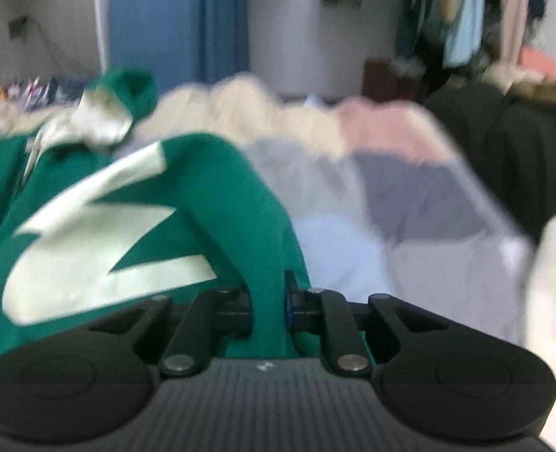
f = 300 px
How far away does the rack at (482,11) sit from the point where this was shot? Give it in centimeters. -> Around 84.1 centimeters.
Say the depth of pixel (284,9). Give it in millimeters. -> The depth is 1644 millimeters.
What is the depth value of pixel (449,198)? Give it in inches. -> Close to 14.3 inches.
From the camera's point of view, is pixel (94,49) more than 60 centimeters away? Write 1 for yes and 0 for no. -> 1
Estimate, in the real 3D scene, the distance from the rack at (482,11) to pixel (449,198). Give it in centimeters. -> Close to 127.6 centimeters.
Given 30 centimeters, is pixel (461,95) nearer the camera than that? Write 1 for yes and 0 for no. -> 0
